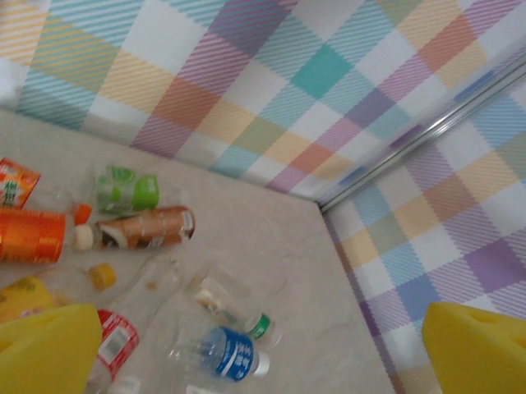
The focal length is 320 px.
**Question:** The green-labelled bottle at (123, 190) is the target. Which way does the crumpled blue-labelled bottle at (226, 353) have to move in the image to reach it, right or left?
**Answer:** left

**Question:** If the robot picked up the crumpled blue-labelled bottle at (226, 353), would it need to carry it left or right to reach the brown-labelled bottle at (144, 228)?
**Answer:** left

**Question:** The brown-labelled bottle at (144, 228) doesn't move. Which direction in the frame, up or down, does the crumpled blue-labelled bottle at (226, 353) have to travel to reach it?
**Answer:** up

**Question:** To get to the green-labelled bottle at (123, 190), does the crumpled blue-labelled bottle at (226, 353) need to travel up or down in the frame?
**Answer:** up

